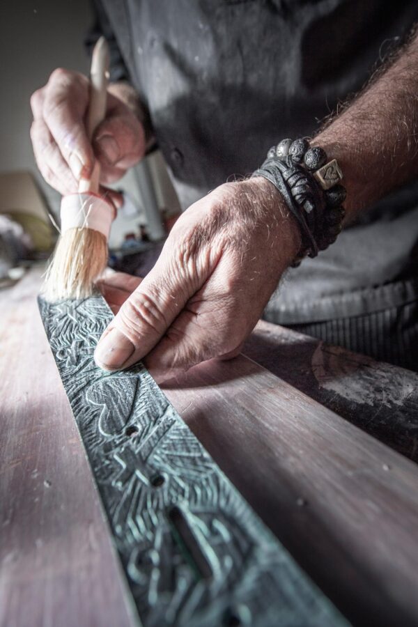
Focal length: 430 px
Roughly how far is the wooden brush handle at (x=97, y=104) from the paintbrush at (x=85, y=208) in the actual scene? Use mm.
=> My estimate is 145 millimeters.
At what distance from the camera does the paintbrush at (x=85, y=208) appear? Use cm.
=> 34.3 centimeters or so.
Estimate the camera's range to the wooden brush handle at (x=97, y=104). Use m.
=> Roughly 0.422 meters from the viewpoint.
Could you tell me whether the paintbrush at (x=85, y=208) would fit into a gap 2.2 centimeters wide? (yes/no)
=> No
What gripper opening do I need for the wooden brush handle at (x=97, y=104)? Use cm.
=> Roughly 1.6 centimeters.
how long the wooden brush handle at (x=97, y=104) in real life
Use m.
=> It comes to about 0.149 meters.
